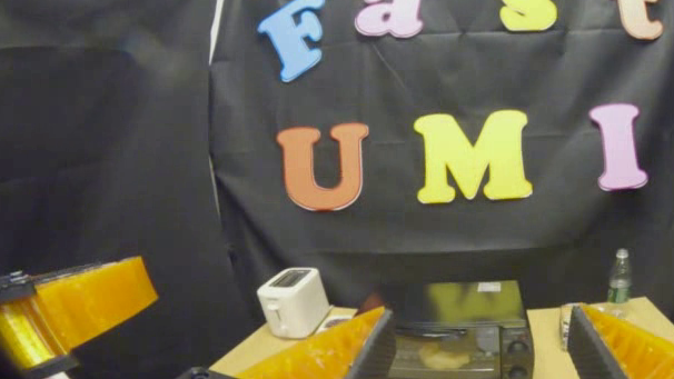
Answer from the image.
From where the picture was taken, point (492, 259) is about 1041 mm away.
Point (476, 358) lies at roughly 578 mm from the camera.
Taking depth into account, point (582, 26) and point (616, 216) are 768 mm apart.
